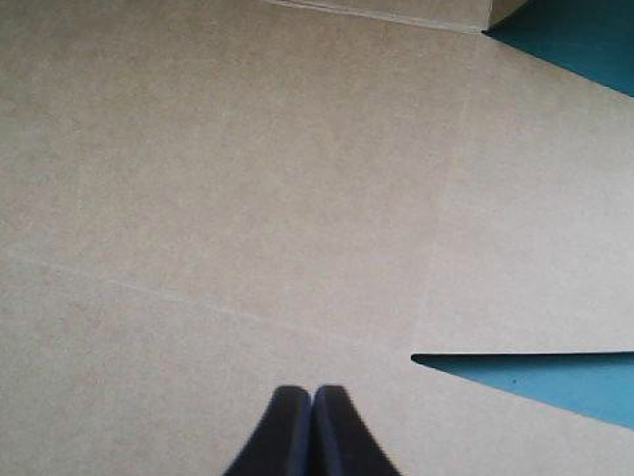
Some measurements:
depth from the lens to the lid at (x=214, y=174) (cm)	29.0
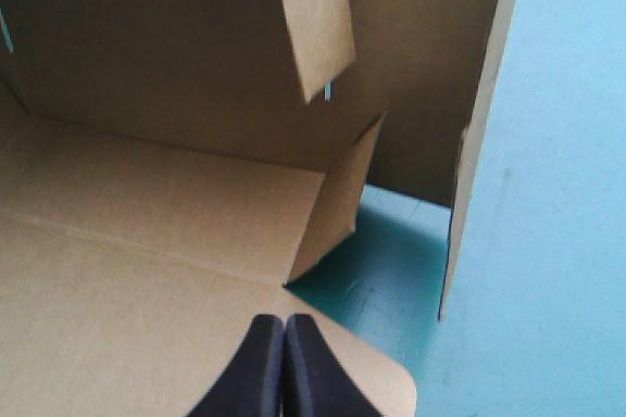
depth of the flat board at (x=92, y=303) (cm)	37.1
